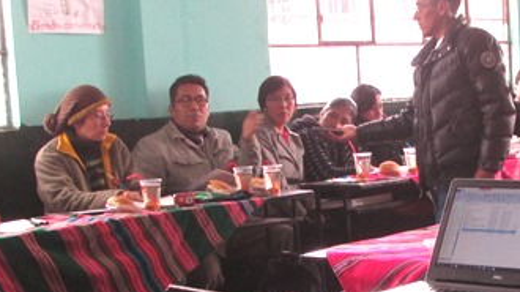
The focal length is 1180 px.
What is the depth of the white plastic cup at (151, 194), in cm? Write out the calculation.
Endpoints: (150, 178), (150, 210)
Actual size ≈ 12.6 cm
Size in pixels = 210 − 178 = 32 px
Depth = focal length × actual size / size in pixels = 1180 × 12.6 / 32 = 464.6 cm
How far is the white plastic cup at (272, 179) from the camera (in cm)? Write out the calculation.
Endpoints: (271, 164), (274, 195)
Actual size ≈ 13.1 cm
Size in pixels = √((274 − 271)² + (195 − 164)²) = 31 px
Depth = focal length × actual size / size in pixels = 1180 × 13.1 / 31 = 498.6 cm
